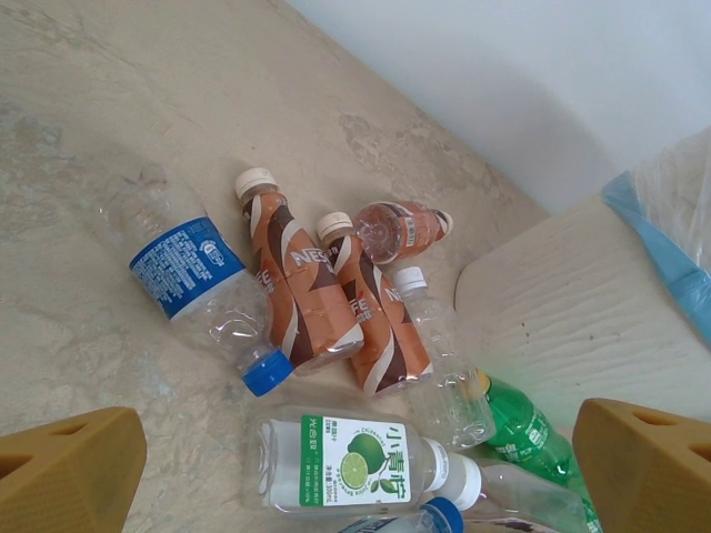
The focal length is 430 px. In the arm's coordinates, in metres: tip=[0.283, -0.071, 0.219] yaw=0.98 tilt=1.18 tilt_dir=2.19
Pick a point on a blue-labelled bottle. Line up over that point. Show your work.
Blue-labelled bottle: at (161, 233)
Going straight down, the gripper lands at: (99, 495)
Error right in the image ≈ -0.019 m (measured parallel to the ground, though from here the point appears right of the landing spot)
Error up in the image ≈ 0.129 m
Image right, in the arm's axes = (cos(yaw), sin(yaw)) = (cos(0.98), sin(0.98)) = (0.557, 0.830)
Image up, in the arm's axes = (-sin(yaw), cos(yaw)) = (-0.830, 0.557)
Move = error right · image right + error up · image up = -0.019 · (0.557, 0.830) + 0.129 · (-0.830, 0.557) = (-0.118, 0.056) m
Target = tip + move = (0.283, -0.071) + (-0.118, 0.056) = (0.165, -0.015) m
Length of the move = √((-0.118)² + 0.056²) = 0.131 m
Already lined up (within 0.02 m)? 0.131 ≥ 0.02, so no
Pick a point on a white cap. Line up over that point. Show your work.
White cap: at (250, 178)
Going straight down, the gripper lands at: (99, 495)
Error right in the image ≈ 0.035 m
Error up in the image ≈ 0.224 m
Image right, in the arm's axes = (cos(yaw), sin(yaw)) = (cos(0.98), sin(0.98)) = (0.557, 0.830)
Image up, in the arm's axes = (-sin(yaw), cos(yaw)) = (-0.830, 0.557)
Move = error right · image right + error up · image up = 0.035 · (0.557, 0.830) + 0.224 · (-0.830, 0.557) = (-0.166, 0.154) m
Target = tip + move = (0.283, -0.071) + (-0.166, 0.154) = (0.117, 0.083) m
Length of the move = √((-0.166)² + 0.154²) = 0.226 m
Already lined up (within 0.02 m)? 0.226 ≥ 0.02, so no
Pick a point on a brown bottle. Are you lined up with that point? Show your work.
Brown bottle: at (393, 360)
Going straight down, the gripper lands at: (99, 495)
Error right in the image ≈ 0.161 m
Error up in the image ≈ 0.097 m
Image right, in the arm's axes = (cos(yaw), sin(yaw)) = (cos(0.98), sin(0.98)) = (0.557, 0.830)
Image up, in the arm's axes = (-sin(yaw), cos(yaw)) = (-0.830, 0.557)
Move = error right · image right + error up · image up = 0.161 · (0.557, 0.830) + 0.097 · (-0.830, 0.557) = (0.009, 0.188) m
Target = tip + move = (0.283, -0.071) + (0.009, 0.188) = (0.292, 0.117) m
Length of the move = √(0.009² + 0.188²) = 0.188 m
Lined up (within 0.02 m)? 0.188 ≥ 0.02, so no
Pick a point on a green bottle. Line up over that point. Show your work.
Green bottle: at (527, 441)
Going straight down, the gripper lands at: (99, 495)
Error right in the image ≈ 0.339 m
Error up in the image ≈ 0.064 m
Image right, in the arm's axes = (cos(yaw), sin(yaw)) = (cos(0.98), sin(0.98)) = (0.557, 0.830)
Image up, in the arm's axes = (-sin(yaw), cos(yaw)) = (-0.830, 0.557)
Move = error right · image right + error up · image up = 0.339 · (0.557, 0.830) + 0.064 · (-0.830, 0.557) = (0.136, 0.317) m
Target = tip + move = (0.283, -0.071) + (0.136, 0.317) = (0.419, 0.246) m
Length of the move = √(0.136² + 0.317²) = 0.345 m
Already lined up (within 0.02 m)? 0.345 ≥ 0.02, so no
